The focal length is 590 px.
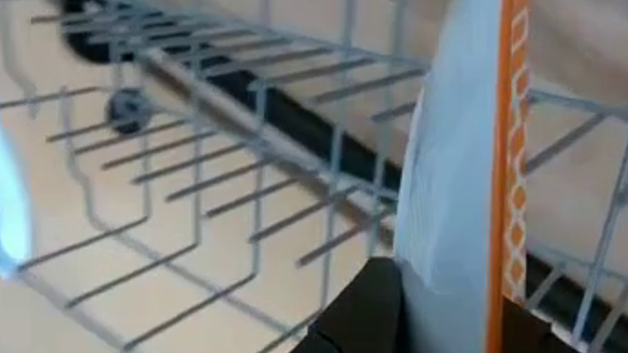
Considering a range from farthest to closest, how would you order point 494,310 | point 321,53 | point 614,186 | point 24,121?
point 24,121, point 321,53, point 614,186, point 494,310

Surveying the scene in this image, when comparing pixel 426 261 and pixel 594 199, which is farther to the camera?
pixel 594 199

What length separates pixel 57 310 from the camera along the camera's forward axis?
84.9 cm

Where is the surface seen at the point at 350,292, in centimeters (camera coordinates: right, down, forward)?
(0.6, 1.7, 8.7)

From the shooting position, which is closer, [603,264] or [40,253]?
[603,264]

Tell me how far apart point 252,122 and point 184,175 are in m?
0.12

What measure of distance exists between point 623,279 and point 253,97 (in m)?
0.28

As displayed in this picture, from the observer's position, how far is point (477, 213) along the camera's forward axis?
74 mm

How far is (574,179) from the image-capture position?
1.031 ft

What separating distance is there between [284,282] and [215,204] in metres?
0.09

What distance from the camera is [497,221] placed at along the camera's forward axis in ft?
0.24

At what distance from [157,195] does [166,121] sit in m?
0.08

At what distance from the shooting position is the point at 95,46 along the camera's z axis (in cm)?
53.9

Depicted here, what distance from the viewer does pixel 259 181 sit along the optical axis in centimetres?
46.6

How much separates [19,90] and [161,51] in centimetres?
32.2

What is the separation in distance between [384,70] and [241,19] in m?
0.13

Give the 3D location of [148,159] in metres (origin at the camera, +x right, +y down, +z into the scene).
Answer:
(-0.154, -0.016, 0.566)

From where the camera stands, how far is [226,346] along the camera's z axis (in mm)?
587

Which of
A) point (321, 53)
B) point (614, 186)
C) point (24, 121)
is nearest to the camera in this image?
point (614, 186)

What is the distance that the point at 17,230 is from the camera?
0.84 meters

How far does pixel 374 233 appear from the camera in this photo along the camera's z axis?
401 millimetres

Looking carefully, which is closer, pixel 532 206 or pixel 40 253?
pixel 532 206

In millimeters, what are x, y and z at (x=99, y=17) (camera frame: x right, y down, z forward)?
(-181, -135, 516)
